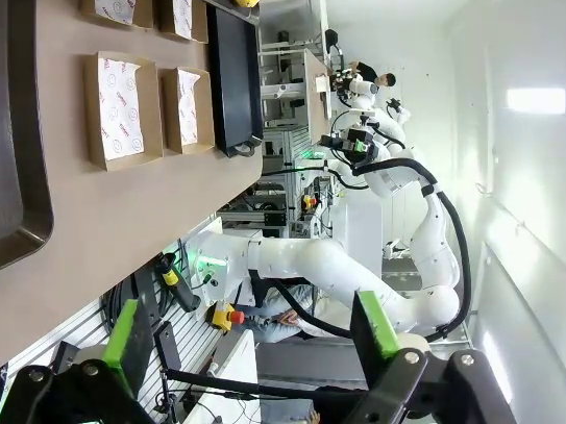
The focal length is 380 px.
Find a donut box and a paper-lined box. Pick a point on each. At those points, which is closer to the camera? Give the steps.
Donut box: pixel (124, 122), depth: about 49.8 cm
Paper-lined box: pixel (179, 111), depth: about 58.5 cm
Depths: 49.8 < 58.5
Answer: donut box
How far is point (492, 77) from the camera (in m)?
2.852
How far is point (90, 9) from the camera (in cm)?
40.2
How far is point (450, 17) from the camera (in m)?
3.730
